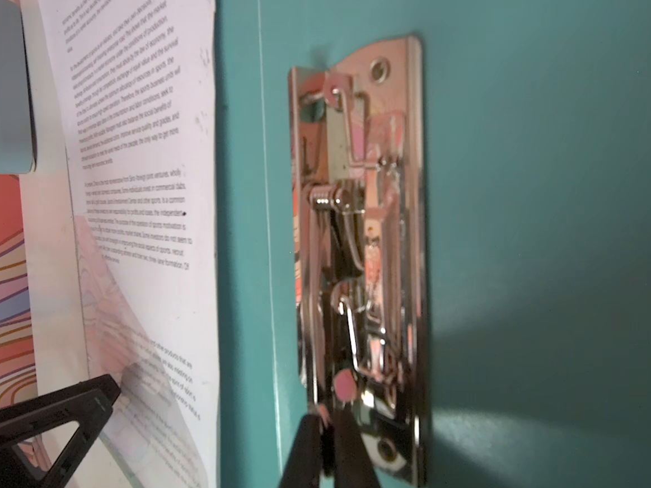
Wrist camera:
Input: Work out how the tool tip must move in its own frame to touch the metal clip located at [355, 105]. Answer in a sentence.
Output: The fingertips will meet the metal clip located at [355, 105] after a gripper-frame move of 0.010 m right, 0.069 m up and 0.032 m forward.
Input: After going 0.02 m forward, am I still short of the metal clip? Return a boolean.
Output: True
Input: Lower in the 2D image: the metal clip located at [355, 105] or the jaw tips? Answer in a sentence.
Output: The jaw tips are lower in the 2D image.
